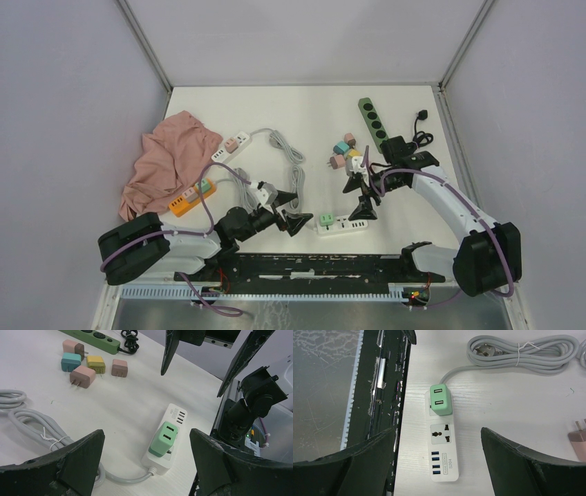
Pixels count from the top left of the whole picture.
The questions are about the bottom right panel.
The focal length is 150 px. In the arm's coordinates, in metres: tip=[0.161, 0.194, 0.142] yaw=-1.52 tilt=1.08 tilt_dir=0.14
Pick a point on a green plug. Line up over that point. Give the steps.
Green plug: at (440, 400)
Spot straight below the gripper: (448, 434)
Offset right in the picture ≈ -0.008 m
Offset up in the picture ≈ 0.046 m
Picture right, in the arm's axes = (cos(yaw), sin(yaw)) = (cos(-1.52), sin(-1.52)) = (0.051, -0.999)
Picture up, in the arm's axes = (-sin(yaw), cos(yaw)) = (0.999, 0.051)
Move = offset right · picture right + offset up · picture up = -0.008 · (0.051, -0.999) + 0.046 · (0.999, 0.051) = (0.046, 0.010) m
New position = tip + move = (0.161, 0.194) + (0.046, 0.010) = (0.207, 0.204) m
Length of the move = √(0.046² + 0.010²) = 0.047 m
Lined up before moving (within 0.02 m)? 0.047 ≥ 0.02, so no
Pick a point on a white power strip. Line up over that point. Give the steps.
White power strip: at (443, 463)
Spot straight below the gripper: (448, 434)
Offset right in the picture ≈ -0.009 m
Offset up in the picture ≈ -0.048 m
Picture right, in the arm's axes = (cos(yaw), sin(yaw)) = (cos(-1.52), sin(-1.52)) = (0.051, -0.999)
Picture up, in the arm's axes = (-sin(yaw), cos(yaw)) = (0.999, 0.051)
Move = offset right · picture right + offset up · picture up = -0.009 · (0.051, -0.999) + (-0.048) · (0.999, 0.051) = (-0.048, 0.007) m
New position = tip + move = (0.161, 0.194) + (-0.048, 0.007) = (0.113, 0.201) m
Length of the move = √((-0.048)² + 0.007²) = 0.049 m
Lined up before moving (within 0.02 m)? 0.049 ≥ 0.02, so no
